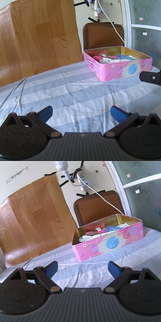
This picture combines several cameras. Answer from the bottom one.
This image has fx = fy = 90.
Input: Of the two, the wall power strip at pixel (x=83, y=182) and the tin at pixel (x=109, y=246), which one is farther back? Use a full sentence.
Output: Looking at the wall power strip at pixel (x=83, y=182) and the tin at pixel (x=109, y=246), the one further back is the wall power strip.
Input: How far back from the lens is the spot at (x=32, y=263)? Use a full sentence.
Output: The distance between the lens and the spot at (x=32, y=263) is 20.2 in.
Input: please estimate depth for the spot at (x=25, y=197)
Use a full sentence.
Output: From the lens, the spot at (x=25, y=197) is about 20.9 in away.
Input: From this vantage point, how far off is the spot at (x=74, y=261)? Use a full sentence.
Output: The z-distance from the camera to the spot at (x=74, y=261) is 14.0 in.
